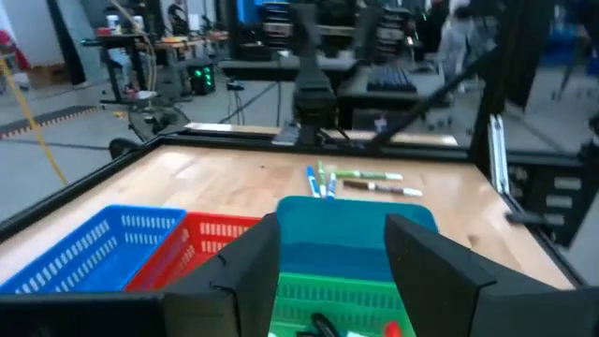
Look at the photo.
Between the spot at (x=364, y=180) and the spot at (x=275, y=321), what's closest to the camera?
[A] the spot at (x=275, y=321)
[B] the spot at (x=364, y=180)
=> A
Looking at this photo, would you say the spot at (x=242, y=45) is nearer to the camera than the spot at (x=64, y=142)?
[A] No
[B] Yes
=> B
Depth to the spot at (x=491, y=191), please.
[A] 5.4 inches
[B] 10.9 inches
[C] 22.0 inches
=> C
How far are the spot at (x=198, y=80) and the spot at (x=364, y=180) from each other?
[A] 174.3 inches
[B] 339.8 inches
[C] 45.9 inches
[D] 89.4 inches
=> A
Between the spot at (x=242, y=45) and the spot at (x=460, y=183), how far is it?
[A] 33.0 inches
[B] 66.1 inches
=> A
How far back from the lens is the spot at (x=460, y=183)?
[A] 23.2 inches
[B] 12.9 inches
[C] 41.7 inches
=> A
How far off is the spot at (x=198, y=80) from whoever took this picture?
[A] 61.2 inches
[B] 175.9 inches
[C] 36.1 inches
[D] 103.7 inches
=> B
